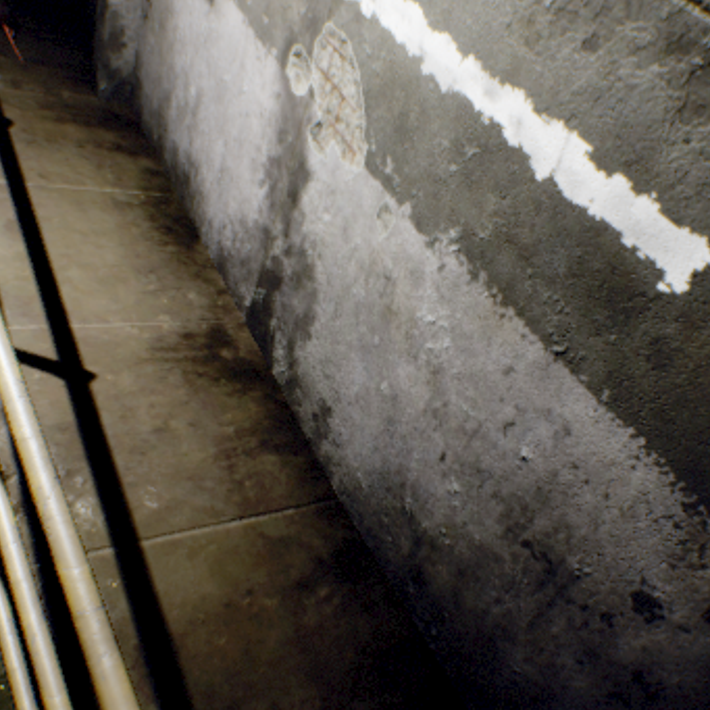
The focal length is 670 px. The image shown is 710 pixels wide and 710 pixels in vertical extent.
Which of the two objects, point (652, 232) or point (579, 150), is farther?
point (579, 150)

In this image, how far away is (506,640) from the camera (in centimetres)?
225

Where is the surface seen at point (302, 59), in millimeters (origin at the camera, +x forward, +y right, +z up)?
(2998, -217, 1280)

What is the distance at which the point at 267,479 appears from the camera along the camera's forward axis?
296 cm

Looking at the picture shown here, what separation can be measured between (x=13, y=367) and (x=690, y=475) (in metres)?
1.58

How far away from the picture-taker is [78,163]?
4.37 meters

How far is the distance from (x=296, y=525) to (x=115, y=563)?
29.0 inches

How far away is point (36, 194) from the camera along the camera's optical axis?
397 cm

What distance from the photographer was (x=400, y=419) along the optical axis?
2.59m

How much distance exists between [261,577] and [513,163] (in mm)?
1771

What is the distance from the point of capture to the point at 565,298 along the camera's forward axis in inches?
74.4

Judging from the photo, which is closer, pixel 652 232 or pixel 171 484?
pixel 652 232

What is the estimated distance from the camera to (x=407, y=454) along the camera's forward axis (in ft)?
8.48

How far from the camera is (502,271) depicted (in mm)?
2075

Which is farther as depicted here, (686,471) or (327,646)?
(327,646)

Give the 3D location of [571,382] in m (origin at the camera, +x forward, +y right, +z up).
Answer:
(1.91, 0.64, -0.08)

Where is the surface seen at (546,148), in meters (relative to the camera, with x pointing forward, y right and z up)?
(1.87, 0.54, 0.57)

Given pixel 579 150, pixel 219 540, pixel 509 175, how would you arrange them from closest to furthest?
1. pixel 579 150
2. pixel 509 175
3. pixel 219 540

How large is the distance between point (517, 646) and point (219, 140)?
3.05m

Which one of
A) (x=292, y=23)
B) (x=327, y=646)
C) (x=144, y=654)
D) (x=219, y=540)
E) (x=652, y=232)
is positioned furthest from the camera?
(x=292, y=23)

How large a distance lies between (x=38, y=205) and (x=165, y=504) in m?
2.14

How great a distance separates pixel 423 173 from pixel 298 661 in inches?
70.9

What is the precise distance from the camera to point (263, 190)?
345cm
